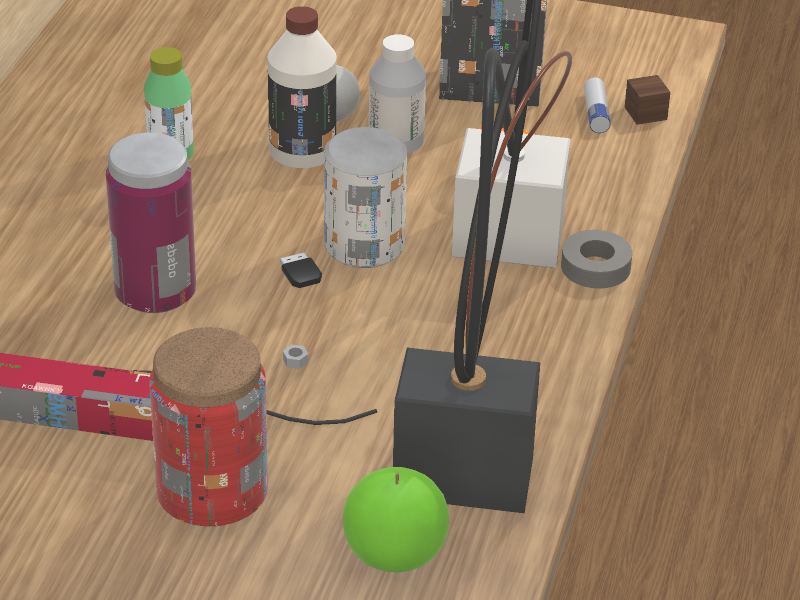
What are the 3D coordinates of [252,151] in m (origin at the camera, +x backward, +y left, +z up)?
(-2.189, 0.144, 0.145)

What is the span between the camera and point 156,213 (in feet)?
6.281

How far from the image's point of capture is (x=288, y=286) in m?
2.022

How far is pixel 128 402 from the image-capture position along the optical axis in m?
1.834

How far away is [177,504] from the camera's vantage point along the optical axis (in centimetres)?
176.4

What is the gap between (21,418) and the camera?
6.121 ft

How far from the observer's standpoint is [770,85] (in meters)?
3.759

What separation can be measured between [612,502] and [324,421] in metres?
1.145

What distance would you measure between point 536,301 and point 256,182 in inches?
12.37

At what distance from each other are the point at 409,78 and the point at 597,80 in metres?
0.225

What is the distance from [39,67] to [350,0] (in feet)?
1.140

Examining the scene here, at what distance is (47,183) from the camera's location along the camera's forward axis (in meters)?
2.140

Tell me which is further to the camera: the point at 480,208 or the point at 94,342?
the point at 94,342

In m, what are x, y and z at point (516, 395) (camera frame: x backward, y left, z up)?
(-1.746, -0.091, -0.074)

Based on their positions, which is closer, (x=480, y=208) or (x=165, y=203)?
(x=480, y=208)

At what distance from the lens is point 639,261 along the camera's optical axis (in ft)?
6.767

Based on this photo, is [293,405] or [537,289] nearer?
[293,405]

